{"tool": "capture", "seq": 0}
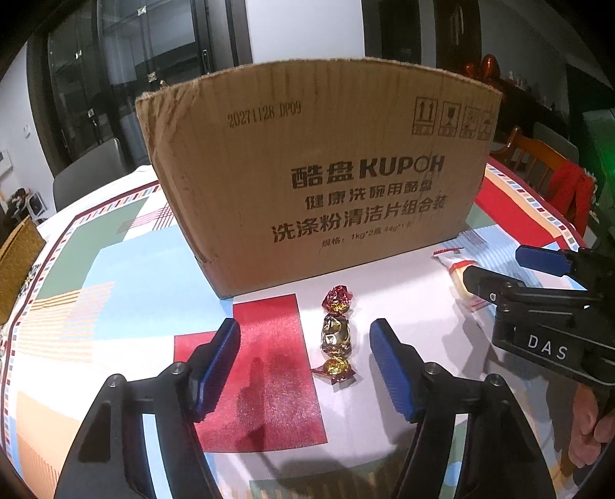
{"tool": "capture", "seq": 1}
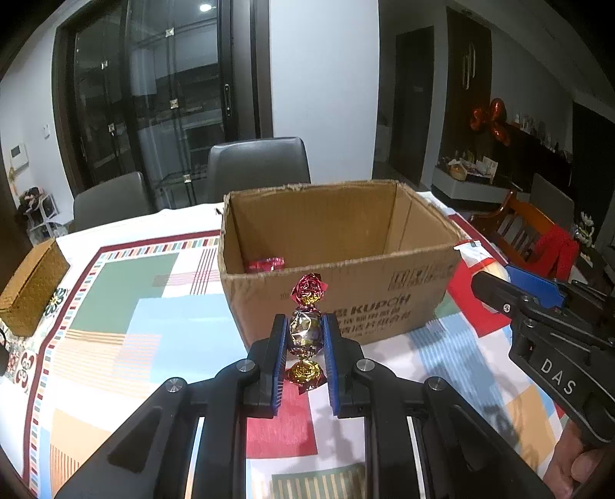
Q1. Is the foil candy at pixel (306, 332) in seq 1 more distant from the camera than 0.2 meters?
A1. No.

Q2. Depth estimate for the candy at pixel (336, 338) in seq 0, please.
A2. 0.13 meters.

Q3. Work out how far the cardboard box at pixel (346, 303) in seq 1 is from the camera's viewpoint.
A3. 0.20 meters.

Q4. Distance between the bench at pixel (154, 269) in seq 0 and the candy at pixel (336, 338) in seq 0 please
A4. 0.19 meters.

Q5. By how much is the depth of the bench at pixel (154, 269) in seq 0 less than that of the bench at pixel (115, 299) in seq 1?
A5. 0.12 meters.

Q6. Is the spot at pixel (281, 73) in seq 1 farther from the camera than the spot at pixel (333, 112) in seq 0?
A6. Yes.

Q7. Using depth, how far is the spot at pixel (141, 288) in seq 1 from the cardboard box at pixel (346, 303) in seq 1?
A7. 0.36 meters.

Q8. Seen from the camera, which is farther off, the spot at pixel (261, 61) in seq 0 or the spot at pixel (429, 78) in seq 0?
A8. The spot at pixel (261, 61) in seq 0.

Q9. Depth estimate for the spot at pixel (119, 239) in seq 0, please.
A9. 0.25 meters.

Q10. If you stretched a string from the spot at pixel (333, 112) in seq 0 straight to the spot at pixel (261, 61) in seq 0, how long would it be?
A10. 1.20 meters.

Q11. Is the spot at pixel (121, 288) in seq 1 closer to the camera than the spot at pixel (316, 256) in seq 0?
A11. No.

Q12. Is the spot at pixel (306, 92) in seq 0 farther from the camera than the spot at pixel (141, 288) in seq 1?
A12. No.

